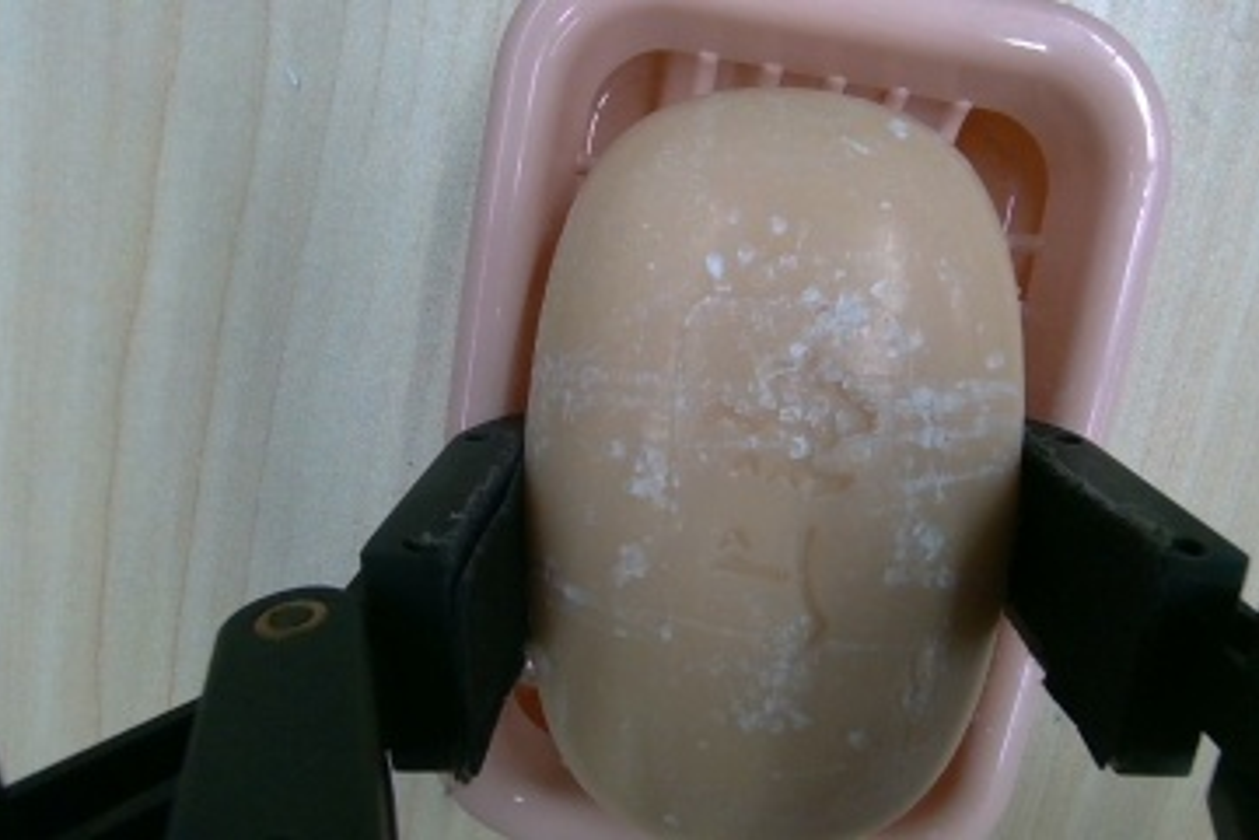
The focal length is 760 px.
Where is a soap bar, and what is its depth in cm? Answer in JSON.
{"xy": [774, 411], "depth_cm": 7.3}
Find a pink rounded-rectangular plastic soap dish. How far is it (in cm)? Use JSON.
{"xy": [1008, 71], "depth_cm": 9.7}
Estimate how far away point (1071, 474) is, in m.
0.079
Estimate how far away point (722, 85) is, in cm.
10.9
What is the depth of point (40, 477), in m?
0.129
